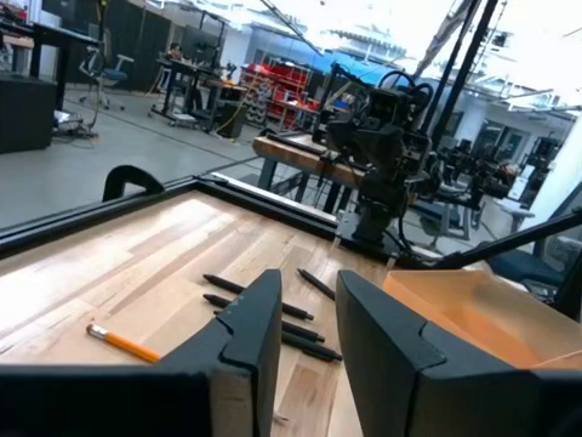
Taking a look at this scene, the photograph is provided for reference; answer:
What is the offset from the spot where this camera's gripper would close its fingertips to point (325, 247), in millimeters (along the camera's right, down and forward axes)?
(56, 32, 615)

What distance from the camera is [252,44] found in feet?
15.877

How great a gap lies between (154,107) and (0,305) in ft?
16.275

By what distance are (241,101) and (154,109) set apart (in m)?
1.130

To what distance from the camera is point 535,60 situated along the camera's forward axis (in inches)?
165.42

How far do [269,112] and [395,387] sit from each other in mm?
4879

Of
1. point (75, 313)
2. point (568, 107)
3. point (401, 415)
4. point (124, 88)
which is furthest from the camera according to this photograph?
point (124, 88)

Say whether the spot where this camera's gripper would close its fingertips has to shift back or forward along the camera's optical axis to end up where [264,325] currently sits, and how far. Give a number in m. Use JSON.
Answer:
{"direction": "back", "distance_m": 0.038}

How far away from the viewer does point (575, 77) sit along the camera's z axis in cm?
412.1

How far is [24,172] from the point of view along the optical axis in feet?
8.477

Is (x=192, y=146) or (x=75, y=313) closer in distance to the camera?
(x=75, y=313)

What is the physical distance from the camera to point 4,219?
1970mm

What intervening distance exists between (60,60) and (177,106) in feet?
5.649

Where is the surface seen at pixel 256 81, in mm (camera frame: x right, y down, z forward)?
(-422, -1645, 4739)

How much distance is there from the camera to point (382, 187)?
71.8 cm

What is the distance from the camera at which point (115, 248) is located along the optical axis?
0.485 meters

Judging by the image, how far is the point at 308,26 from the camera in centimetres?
460.0

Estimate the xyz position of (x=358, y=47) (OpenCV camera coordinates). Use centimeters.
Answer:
(76.8, -195.6, 453.6)

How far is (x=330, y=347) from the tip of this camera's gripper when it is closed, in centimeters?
34.9

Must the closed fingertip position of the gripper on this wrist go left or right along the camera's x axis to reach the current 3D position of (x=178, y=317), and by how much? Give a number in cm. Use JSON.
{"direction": "left", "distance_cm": 12.2}

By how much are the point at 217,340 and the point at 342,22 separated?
196.99 inches

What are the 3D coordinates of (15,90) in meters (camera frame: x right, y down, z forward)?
(-1.956, -0.907, 2.706)

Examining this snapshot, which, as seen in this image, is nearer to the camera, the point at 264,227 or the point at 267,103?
the point at 264,227

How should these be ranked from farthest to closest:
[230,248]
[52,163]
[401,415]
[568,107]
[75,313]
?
1. [568,107]
2. [52,163]
3. [230,248]
4. [75,313]
5. [401,415]

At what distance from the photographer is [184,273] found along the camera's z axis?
18.95 inches

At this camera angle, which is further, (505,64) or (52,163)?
(505,64)

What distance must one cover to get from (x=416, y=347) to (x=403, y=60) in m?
4.886
